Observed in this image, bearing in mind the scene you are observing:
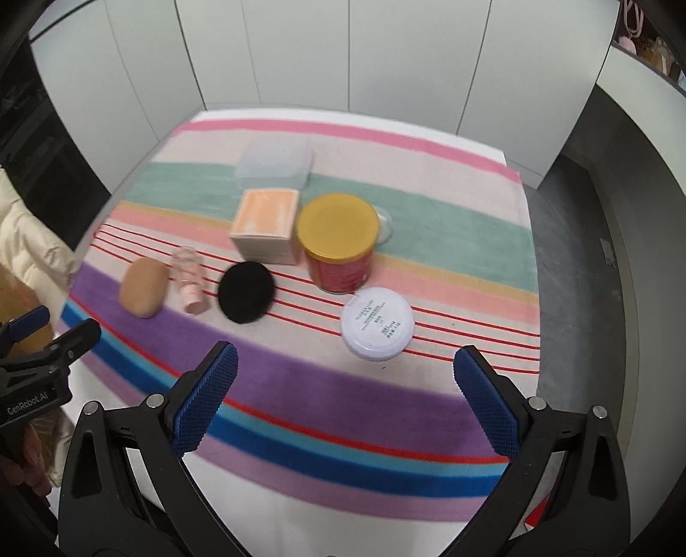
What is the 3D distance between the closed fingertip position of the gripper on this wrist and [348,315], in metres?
0.065

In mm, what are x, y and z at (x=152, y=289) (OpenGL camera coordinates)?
(-184, -19, -205)

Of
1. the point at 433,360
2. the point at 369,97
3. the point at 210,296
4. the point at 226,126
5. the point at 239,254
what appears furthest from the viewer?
the point at 369,97

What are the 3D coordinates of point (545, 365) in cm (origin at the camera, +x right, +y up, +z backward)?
(62.0, -29.5, -59.9)

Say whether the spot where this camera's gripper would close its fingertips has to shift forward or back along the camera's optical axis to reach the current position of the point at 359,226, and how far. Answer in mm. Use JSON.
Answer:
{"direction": "forward", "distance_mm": 47}

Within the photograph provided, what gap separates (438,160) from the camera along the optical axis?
302 mm

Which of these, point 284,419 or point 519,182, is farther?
point 519,182

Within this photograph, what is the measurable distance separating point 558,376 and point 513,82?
3.279ft

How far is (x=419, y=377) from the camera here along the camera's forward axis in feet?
0.610

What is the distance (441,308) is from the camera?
0.695 ft

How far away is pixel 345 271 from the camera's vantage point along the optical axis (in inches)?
7.25

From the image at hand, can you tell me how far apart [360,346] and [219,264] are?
15.2cm

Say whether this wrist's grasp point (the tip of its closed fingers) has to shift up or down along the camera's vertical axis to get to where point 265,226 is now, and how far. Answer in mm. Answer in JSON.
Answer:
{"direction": "up", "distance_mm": 70}

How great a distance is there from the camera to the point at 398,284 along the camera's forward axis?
22.3cm

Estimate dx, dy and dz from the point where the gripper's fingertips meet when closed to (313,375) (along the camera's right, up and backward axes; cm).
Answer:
(-2.4, -4.3, -5.8)

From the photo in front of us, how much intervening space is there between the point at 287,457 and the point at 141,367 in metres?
0.158

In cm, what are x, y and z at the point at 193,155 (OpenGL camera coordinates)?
(-22.4, 17.0, -31.9)

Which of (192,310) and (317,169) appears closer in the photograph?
(192,310)

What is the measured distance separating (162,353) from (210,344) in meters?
0.055

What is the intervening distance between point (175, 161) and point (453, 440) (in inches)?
18.82

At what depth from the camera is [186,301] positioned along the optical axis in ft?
0.630

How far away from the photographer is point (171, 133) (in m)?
1.052

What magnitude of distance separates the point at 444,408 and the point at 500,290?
0.398ft

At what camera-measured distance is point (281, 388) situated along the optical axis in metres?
0.182

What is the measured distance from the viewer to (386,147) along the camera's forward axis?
12.26 inches

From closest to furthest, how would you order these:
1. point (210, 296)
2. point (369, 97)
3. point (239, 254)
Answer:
1. point (210, 296)
2. point (239, 254)
3. point (369, 97)
